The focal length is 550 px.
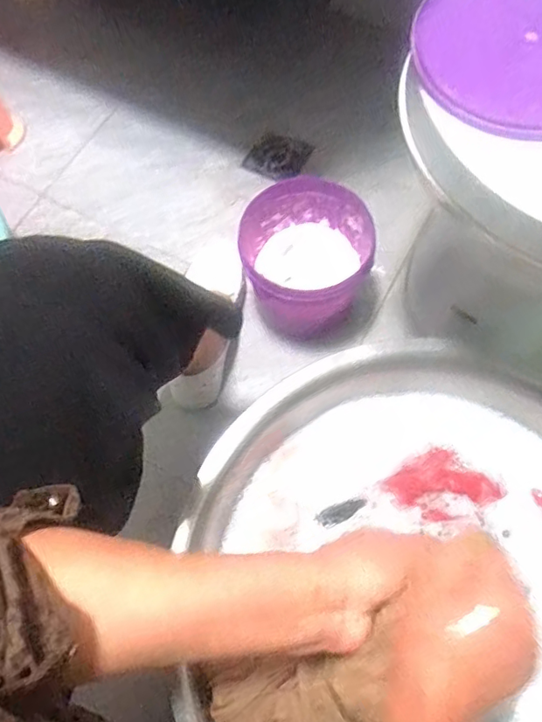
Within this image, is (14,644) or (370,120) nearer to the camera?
(14,644)

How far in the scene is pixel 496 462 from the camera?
26.12 inches

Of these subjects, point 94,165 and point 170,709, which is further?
point 94,165

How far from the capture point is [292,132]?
3.209 feet

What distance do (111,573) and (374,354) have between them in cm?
40.3

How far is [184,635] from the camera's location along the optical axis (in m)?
0.328

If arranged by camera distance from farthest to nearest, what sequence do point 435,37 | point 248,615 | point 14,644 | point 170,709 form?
point 170,709 → point 435,37 → point 248,615 → point 14,644

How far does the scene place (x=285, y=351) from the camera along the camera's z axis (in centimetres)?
81.9

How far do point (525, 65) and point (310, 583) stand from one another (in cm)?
42.0

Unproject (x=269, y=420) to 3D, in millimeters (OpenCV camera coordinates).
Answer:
(-2, 69, 635)

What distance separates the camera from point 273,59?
95.5 cm

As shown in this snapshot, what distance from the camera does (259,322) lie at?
879 millimetres

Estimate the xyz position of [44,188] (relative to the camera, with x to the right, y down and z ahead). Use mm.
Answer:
(-411, -313, 997)

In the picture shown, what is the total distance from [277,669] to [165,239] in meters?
0.665

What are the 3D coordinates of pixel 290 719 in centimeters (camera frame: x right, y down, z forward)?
(1.7, 30.5, 46.7)

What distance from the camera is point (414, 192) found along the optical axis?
0.934 metres

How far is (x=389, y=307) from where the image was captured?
2.778 ft

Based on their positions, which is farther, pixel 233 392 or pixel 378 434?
pixel 233 392

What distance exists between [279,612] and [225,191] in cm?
76.8

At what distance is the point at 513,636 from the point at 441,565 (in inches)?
2.23

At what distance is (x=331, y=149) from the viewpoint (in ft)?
3.191

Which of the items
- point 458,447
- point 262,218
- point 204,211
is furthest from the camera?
point 204,211

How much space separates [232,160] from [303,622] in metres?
0.833
